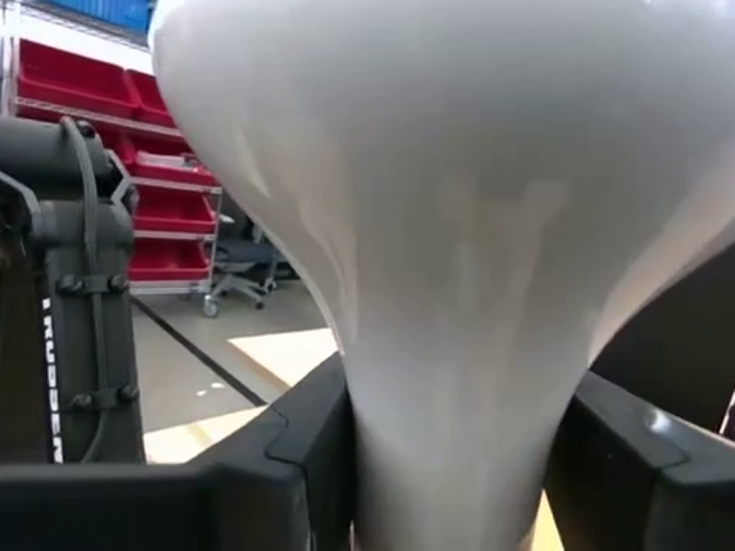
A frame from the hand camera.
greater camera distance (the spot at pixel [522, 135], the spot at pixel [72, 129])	the spot at pixel [72, 129]
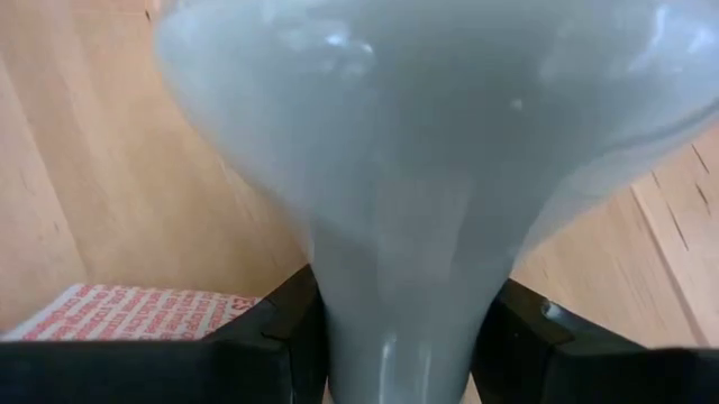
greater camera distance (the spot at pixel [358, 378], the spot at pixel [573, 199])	the spot at pixel [573, 199]
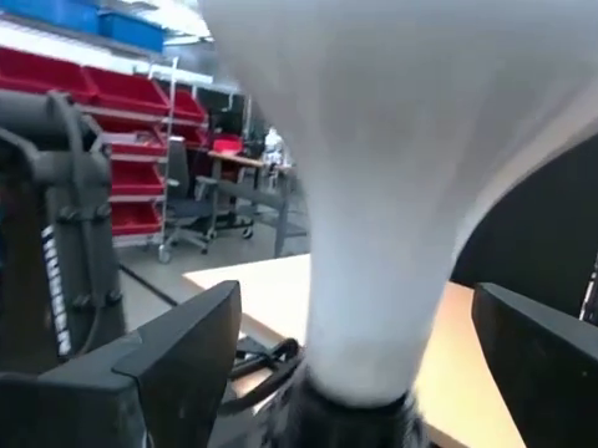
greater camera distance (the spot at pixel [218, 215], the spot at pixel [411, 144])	the spot at pixel [218, 215]
